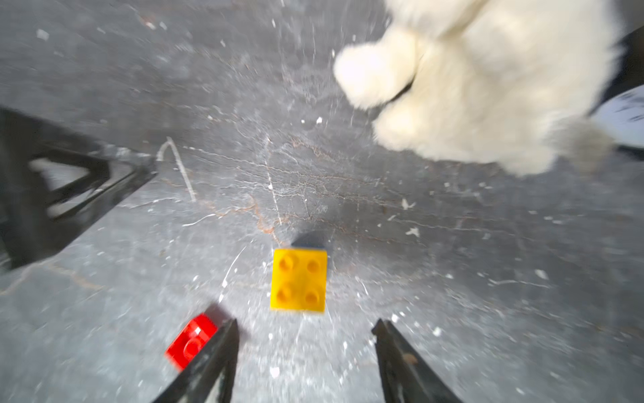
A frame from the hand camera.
The width across the yellow brick at <299, 281> works out to 32 millimetres.
The depth of the red brick at <190, 341> is 183 millimetres.
The red brick at <190, 341> lies at a distance from the yellow brick at <299, 281> of about 122 millimetres.
